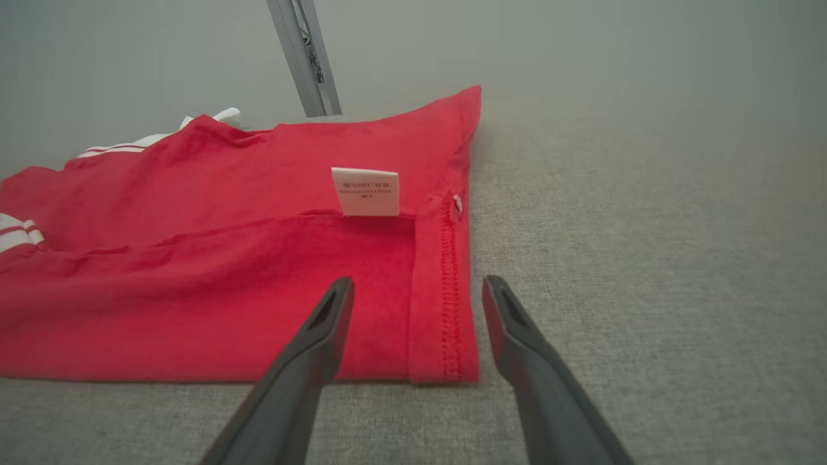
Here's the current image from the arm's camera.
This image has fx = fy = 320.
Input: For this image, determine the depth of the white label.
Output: The camera sees the white label at a depth of 13.0 cm.
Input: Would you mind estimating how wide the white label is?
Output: Edge to edge, the white label spans 2.5 cm.
